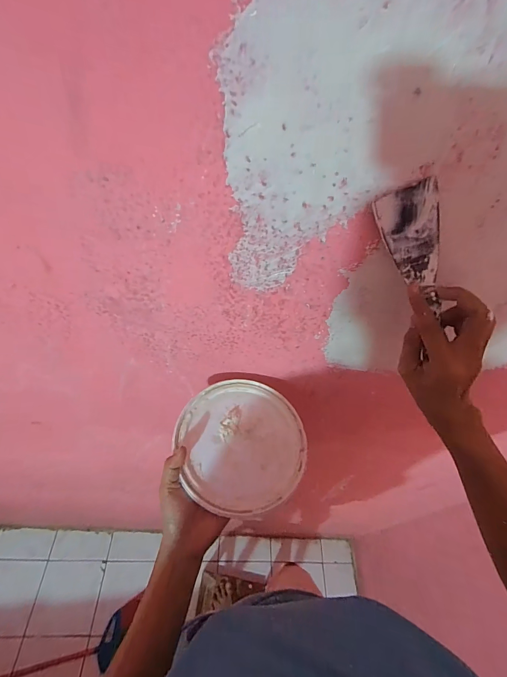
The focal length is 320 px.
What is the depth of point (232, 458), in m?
0.43
